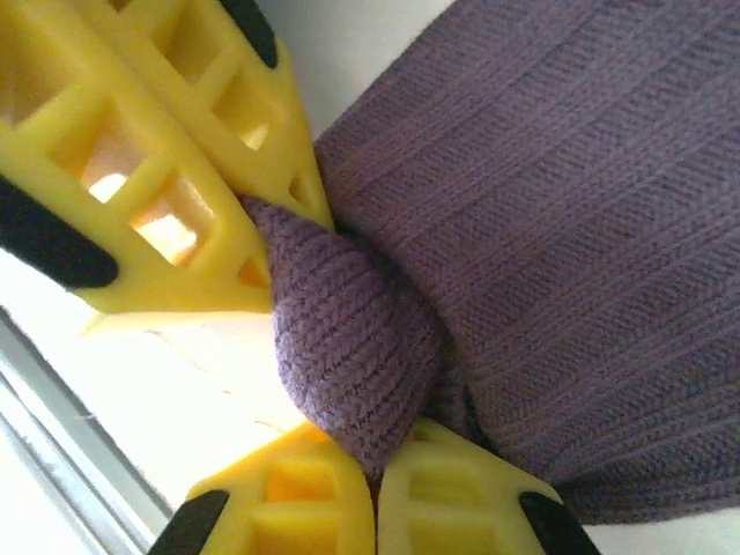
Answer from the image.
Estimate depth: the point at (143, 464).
around 17.1 cm
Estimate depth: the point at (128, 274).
around 5.4 cm
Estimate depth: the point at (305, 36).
around 9.3 cm
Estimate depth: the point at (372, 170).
around 8.3 cm
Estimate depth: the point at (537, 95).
around 7.2 cm
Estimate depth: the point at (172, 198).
around 6.2 cm
